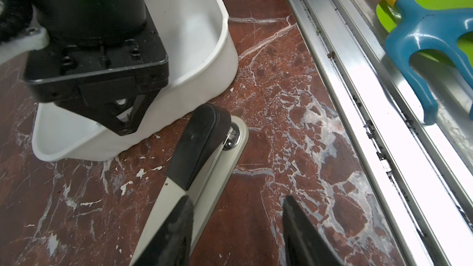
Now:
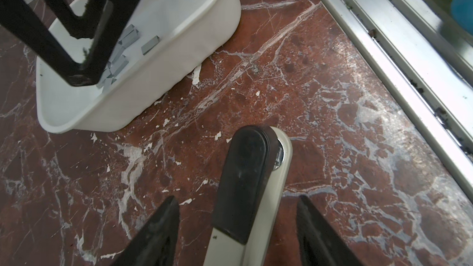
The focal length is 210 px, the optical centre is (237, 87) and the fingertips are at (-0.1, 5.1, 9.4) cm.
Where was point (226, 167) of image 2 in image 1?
[184, 131]
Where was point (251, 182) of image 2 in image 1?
[199, 143]
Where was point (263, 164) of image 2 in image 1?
[211, 131]
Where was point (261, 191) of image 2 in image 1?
[206, 152]
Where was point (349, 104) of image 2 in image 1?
[299, 107]
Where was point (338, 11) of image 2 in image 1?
[307, 33]
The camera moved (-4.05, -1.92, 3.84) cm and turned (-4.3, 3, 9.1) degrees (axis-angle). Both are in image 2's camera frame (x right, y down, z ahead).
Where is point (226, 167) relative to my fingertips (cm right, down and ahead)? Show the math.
In image 1: (184, 131)
Lens distortion: small
With the camera's turn undone = (184, 131) rotated by (4.3, -3, -9.1) degrees = (179, 124)
Shift in x = 179 − 226 = -47 px
Pixels from centre = 179 − 237 = -58 px
Depth = (focal length × move right − pixels from centre × move ahead) / shift = (210 × (-4.05) − (-58) × 3.84) / (-47) = (-850.5 − (-222.72)) / (-47) = -627.78 / (-47) = 13.4 cm
Right of the camera ≈ -0.7 cm
Down from the camera ≈ 4.7 cm
Offset = (right, down, depth) − fingertips = (-0.7, 4.7, 13.4) − (-0.1, 5.1, 9.4) = (-0.6, -0.4, 4.0) cm
Would the fingertips close on that exact spot? no
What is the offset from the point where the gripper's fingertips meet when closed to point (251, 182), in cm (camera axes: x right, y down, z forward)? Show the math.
In image 1: (199, 143)
Lens distortion: small
With the camera's turn undone = (199, 143) rotated by (4.3, -3, -9.1) degrees = (196, 133)
Shift in x = 196 − 251 = -55 px
Pixels from centre = 196 − 237 = -41 px
Depth = (focal length × move right − pixels from centre × move ahead) / shift = (210 × (-4.05) − (-41) × 3.84) / (-55) = (-850.5 − (-157.44)) / (-55) = -693.06 / (-55) = 12.6 cm
Right of the camera ≈ 0.8 cm
Down from the camera ≈ 5.3 cm
Offset = (right, down, depth) − fingertips = (0.8, 5.3, 12.6) − (-0.1, 5.1, 9.4) = (0.9, 0.2, 3.2) cm
Would the fingertips close on that exact spot? no
